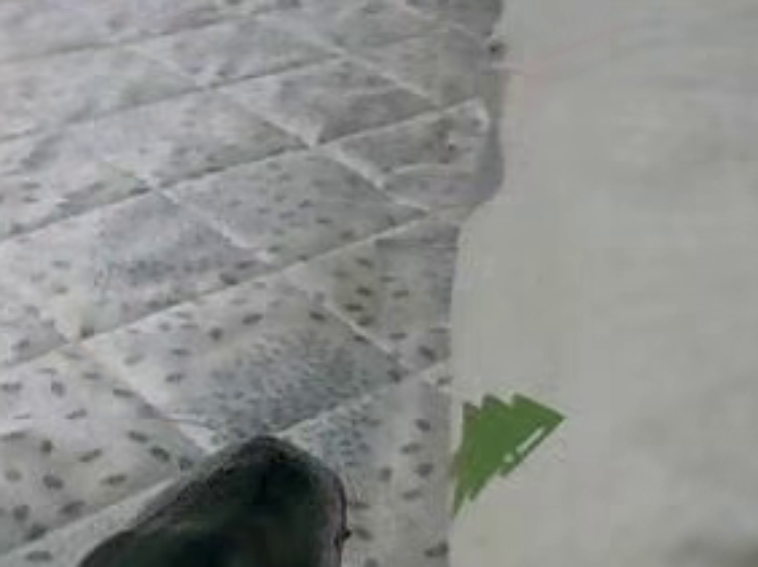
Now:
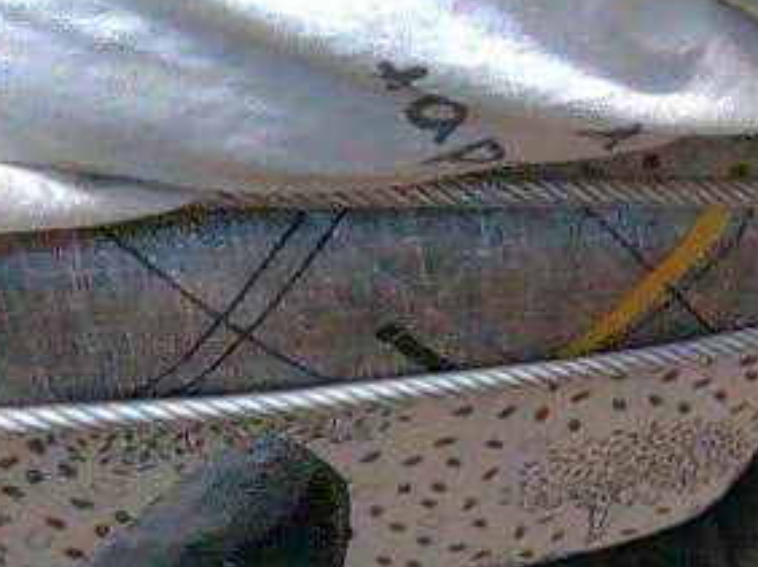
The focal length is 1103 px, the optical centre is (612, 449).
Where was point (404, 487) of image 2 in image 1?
out of view
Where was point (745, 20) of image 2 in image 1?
out of view
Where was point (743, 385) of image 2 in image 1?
out of view
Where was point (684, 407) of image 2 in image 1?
out of view
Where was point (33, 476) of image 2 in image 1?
out of view
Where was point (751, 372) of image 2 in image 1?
out of view
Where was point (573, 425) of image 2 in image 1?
out of view
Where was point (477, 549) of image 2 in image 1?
out of view
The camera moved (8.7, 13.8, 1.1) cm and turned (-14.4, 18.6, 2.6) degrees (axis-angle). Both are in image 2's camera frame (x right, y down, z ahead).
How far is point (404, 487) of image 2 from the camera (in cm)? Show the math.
Same point in image 1: out of view, so can't triangulate
Depth ≈ 42.0 cm
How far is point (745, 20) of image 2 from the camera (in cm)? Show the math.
Same point in image 1: out of view, so can't triangulate
Depth ≈ 29.2 cm
